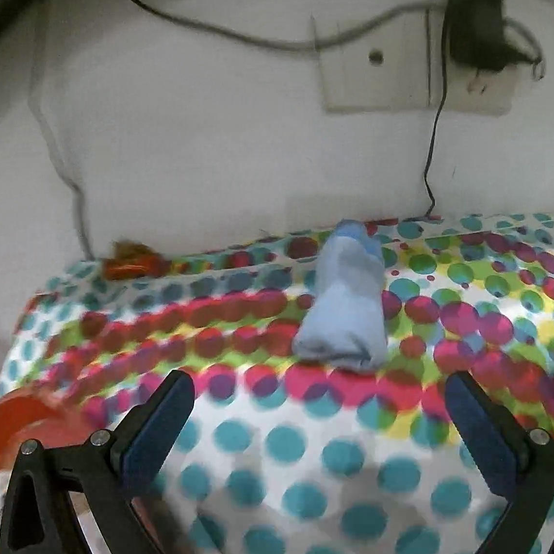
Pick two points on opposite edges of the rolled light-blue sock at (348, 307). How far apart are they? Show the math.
Real span ≈ 9.2 cm
Opposite edges: (336, 366), (365, 227)
Span in the image = sqrt((365 - 336)^2 + (366 - 227)^2) = 142 px
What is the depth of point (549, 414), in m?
0.139
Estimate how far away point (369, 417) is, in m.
0.164
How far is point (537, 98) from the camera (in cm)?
18.1
